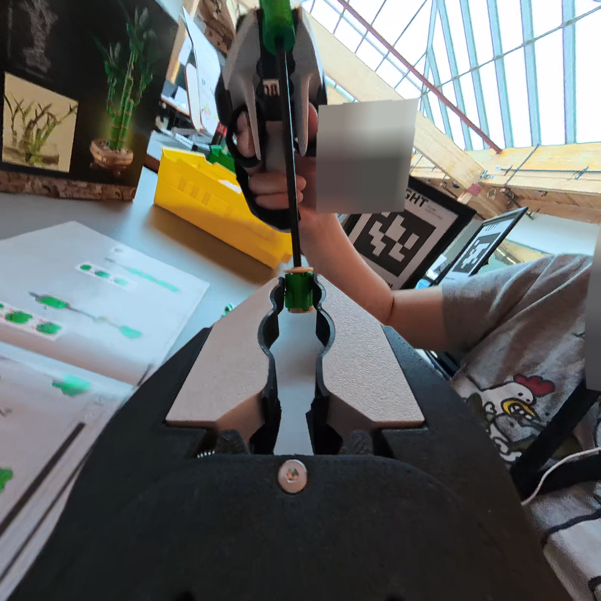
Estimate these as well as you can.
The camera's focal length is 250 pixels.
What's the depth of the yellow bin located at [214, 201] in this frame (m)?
0.475
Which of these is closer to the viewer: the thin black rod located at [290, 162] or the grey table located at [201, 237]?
thin black rod
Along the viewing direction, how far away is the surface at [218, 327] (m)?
0.096
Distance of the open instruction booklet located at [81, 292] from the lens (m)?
0.230
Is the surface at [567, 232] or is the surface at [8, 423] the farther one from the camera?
surface at [567, 232]
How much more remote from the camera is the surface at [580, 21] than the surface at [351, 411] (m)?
3.476
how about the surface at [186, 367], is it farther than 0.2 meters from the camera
no
